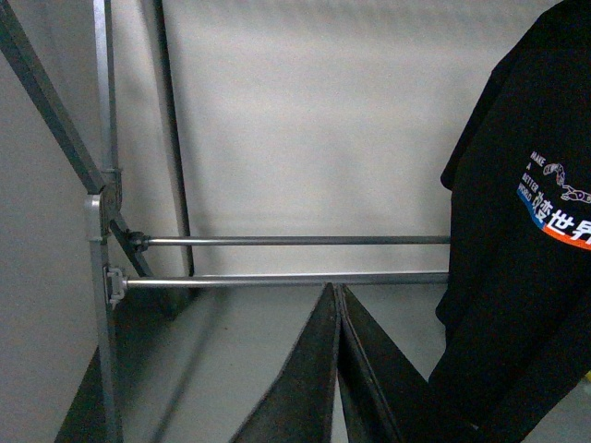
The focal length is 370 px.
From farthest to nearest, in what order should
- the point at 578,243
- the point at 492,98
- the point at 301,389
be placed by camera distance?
1. the point at 492,98
2. the point at 578,243
3. the point at 301,389

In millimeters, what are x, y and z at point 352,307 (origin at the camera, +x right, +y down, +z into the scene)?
(13, 19, 87)

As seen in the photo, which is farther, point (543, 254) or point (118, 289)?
point (118, 289)

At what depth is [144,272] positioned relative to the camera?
116.2 cm

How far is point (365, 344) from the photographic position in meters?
0.075

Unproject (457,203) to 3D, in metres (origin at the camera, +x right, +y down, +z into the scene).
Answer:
(0.354, -0.051, 0.800)

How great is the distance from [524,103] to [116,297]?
928 mm

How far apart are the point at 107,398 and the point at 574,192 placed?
3.632 ft

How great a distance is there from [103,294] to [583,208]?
93.5 cm

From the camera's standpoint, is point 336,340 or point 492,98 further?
point 492,98

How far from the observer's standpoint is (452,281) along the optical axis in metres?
0.832

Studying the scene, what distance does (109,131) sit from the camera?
2.829 ft

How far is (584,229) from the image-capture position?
1.672 feet

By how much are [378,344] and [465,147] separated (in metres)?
0.947

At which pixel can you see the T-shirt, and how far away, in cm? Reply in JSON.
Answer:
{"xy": [521, 231], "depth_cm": 61.9}

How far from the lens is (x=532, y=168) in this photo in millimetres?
604

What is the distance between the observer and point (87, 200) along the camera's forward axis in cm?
80.0

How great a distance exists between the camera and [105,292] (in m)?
0.857
